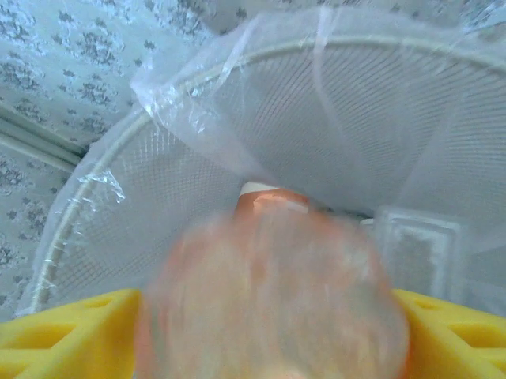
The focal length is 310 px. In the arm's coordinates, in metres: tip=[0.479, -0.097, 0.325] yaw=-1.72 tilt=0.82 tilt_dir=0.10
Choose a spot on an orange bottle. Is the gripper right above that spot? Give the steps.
Orange bottle: at (272, 291)
Where the gripper would land: (261, 306)
Offset right in the image ≈ 0.009 m
Offset up in the image ≈ 0.003 m
Image right, in the arm's axes = (cos(yaw), sin(yaw)) = (cos(-1.72), sin(-1.72)) = (-0.149, -0.989)
Image up, in the arm's axes = (-sin(yaw), cos(yaw)) = (0.989, -0.149)
Move = offset right × image right + offset up × image up = 0.009 × (-0.149, -0.989) + 0.003 × (0.989, -0.149) = (0.002, -0.009) m
Target = tip + move = (0.479, -0.097) + (0.002, -0.009) = (0.481, -0.106) m
Distance to move = √(0.002² + (-0.009)²) = 0.009 m
Lined up (within 0.02 m)? 0.009 < 0.02, so yes
